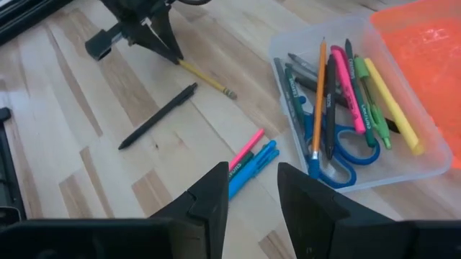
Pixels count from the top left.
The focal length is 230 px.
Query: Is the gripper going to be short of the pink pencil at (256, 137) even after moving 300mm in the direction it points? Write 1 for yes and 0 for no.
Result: 0
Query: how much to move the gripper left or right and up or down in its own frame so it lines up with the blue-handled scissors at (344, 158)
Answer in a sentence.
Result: Go 114mm to the right and 63mm down.
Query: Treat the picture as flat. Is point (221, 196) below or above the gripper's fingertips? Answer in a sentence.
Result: In the picture, point (221, 196) is below the gripper's fingertips.
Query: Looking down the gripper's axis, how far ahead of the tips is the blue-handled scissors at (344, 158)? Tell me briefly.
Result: Approx. 134mm.
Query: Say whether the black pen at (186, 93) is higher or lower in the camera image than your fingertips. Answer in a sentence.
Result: The black pen at (186, 93) is higher in the camera image.
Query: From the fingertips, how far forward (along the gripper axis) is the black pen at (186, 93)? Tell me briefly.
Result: The black pen at (186, 93): 247mm.
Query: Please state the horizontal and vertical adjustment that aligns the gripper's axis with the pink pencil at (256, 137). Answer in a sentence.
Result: It's 21mm to the right and 55mm down in the gripper's frame.
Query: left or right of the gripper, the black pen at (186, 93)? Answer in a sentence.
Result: Pretty sure it's left.
